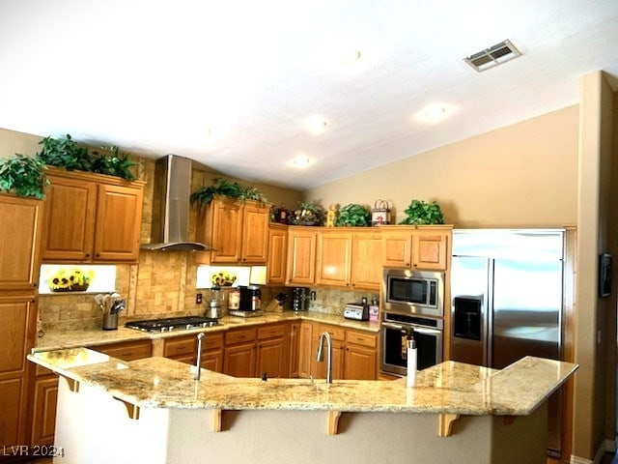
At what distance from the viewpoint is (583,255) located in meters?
3.60

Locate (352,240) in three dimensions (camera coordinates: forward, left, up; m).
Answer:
(5.53, -0.59, -0.11)

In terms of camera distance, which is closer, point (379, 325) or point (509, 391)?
point (509, 391)

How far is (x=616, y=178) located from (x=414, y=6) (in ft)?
10.2

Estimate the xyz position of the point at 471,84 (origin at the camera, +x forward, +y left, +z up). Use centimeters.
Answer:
(364, -142, 129)

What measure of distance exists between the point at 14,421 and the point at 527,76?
503cm

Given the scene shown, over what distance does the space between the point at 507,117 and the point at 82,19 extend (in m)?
4.04

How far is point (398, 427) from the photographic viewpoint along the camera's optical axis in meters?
1.97

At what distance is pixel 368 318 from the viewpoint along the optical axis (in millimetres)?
5539

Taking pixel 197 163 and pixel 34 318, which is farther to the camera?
pixel 197 163

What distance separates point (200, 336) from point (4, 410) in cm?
215

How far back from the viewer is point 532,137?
4539mm

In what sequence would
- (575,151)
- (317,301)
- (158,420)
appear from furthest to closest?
(317,301) → (575,151) → (158,420)

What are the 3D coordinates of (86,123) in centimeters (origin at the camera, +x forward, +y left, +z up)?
(365, 195, 95)

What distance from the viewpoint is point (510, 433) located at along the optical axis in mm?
2273

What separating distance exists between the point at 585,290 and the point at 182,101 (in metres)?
3.77

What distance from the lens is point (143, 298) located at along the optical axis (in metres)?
4.59

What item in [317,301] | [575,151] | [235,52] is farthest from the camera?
[317,301]

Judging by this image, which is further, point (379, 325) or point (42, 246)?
point (379, 325)

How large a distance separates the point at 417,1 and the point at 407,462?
2.55m

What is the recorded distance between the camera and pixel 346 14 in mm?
2553

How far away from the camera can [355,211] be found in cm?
562

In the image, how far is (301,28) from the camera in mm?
2652
